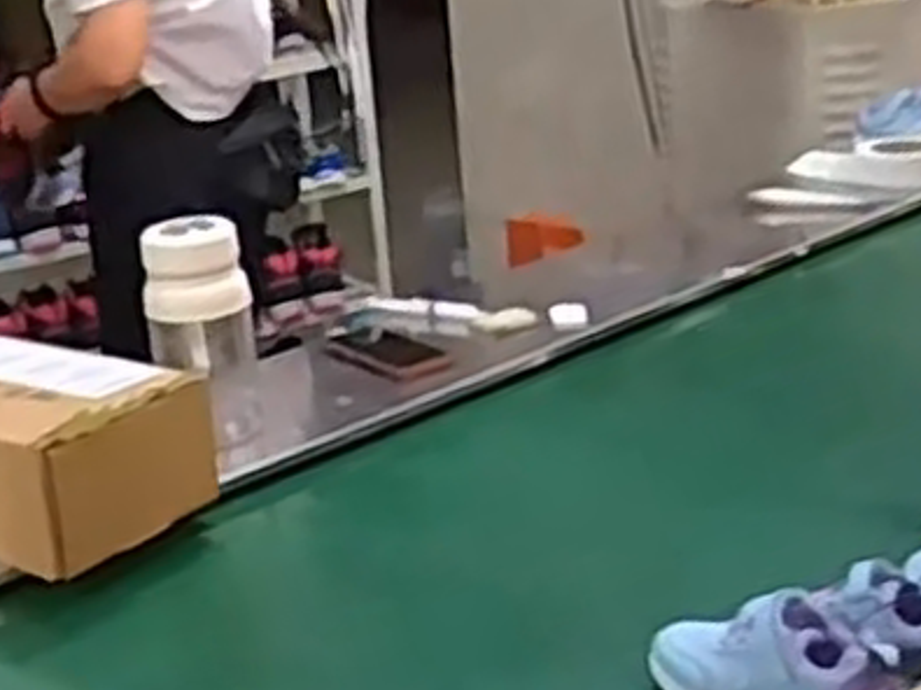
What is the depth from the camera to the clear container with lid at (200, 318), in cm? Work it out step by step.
Edge pixels: (193, 214), (224, 451)
True size across the view ≈ 23.6 cm
Apparent size = √((224 - 193)² + (451 - 214)²) = 239 px
Focal length ≈ 1580 px
Depth = focal length × true size / apparent size = 1580 × 23.6 / 239 = 156.0 cm
